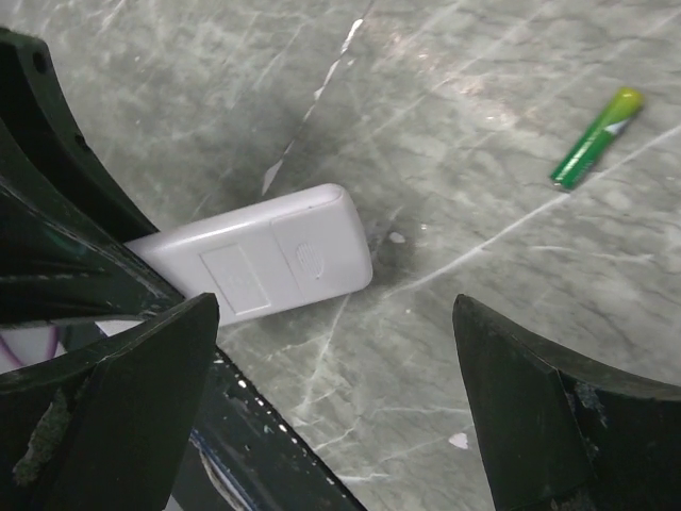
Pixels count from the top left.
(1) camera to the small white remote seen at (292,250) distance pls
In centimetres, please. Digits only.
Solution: 18.4
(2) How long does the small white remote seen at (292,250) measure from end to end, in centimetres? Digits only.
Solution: 8.8
